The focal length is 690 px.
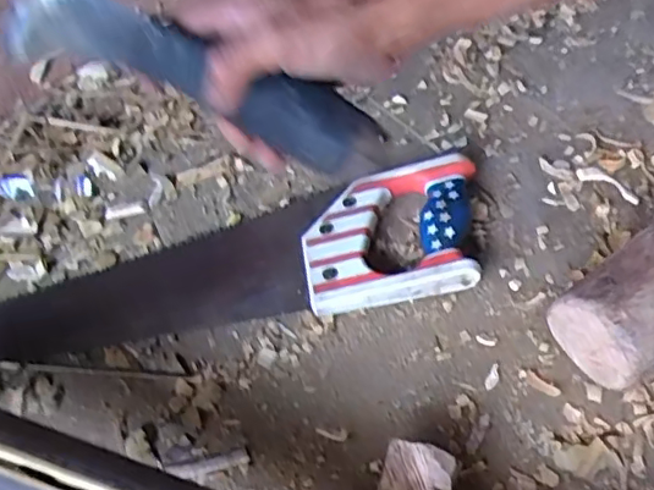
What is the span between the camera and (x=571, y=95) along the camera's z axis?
0.60 metres

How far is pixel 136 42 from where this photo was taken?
0.35 m

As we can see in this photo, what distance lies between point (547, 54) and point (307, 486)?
43.9cm

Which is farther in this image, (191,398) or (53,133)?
(53,133)

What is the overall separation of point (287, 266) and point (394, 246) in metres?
0.08

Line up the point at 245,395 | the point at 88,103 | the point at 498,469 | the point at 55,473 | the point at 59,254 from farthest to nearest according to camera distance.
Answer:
the point at 88,103 → the point at 59,254 → the point at 245,395 → the point at 498,469 → the point at 55,473

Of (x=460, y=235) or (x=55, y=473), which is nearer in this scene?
(x=55, y=473)

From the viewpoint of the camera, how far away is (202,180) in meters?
0.60

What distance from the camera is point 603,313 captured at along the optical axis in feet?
1.37

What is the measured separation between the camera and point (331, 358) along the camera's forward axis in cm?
49.8

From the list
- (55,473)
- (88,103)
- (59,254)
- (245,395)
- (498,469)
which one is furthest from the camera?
(88,103)

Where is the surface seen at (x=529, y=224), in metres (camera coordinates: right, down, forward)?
(0.160, -0.016, 0.539)

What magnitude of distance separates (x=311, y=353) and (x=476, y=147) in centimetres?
23.0

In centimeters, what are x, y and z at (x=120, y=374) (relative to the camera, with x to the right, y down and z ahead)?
(-14.9, 9.3, 50.5)

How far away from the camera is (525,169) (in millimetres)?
567

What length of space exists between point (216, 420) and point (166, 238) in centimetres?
16.5

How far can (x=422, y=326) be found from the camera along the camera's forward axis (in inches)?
19.82

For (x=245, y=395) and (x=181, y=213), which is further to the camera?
(x=181, y=213)

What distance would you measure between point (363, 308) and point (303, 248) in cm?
6.5

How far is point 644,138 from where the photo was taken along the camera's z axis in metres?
0.57

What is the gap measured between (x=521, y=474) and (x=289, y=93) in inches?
10.98

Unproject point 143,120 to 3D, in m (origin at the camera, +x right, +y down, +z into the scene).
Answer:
(-0.171, -0.117, 0.642)

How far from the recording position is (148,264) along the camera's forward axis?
55.3 cm
